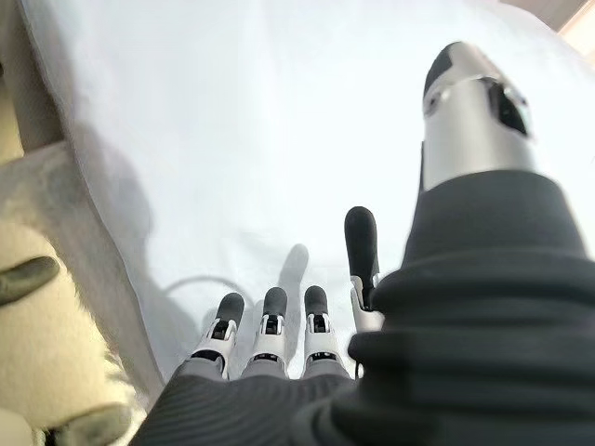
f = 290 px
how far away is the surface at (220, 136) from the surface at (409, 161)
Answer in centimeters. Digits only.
17.6

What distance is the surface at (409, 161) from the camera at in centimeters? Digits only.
27.1

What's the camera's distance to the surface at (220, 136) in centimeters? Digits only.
24.8

